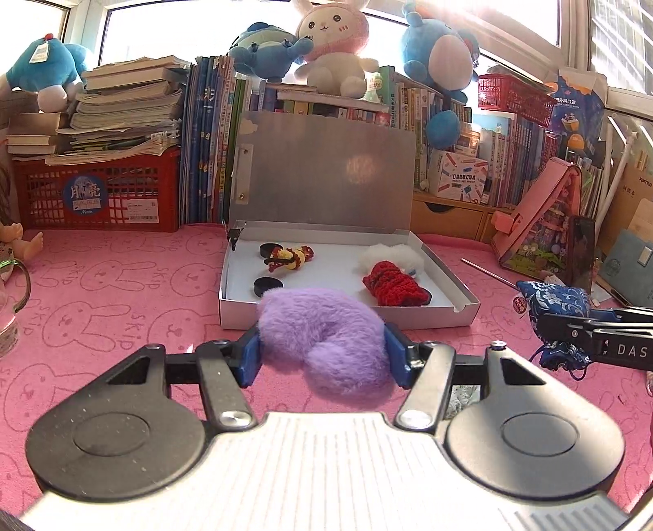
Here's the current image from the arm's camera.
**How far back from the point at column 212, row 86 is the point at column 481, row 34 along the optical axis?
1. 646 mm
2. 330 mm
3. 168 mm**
3

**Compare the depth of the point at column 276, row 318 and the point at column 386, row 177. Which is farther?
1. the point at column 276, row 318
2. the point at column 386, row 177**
2

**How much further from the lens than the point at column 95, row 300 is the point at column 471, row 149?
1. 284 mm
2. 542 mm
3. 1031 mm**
1

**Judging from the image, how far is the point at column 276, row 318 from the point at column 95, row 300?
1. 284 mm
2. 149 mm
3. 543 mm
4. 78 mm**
1

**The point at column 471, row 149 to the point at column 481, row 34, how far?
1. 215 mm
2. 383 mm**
2

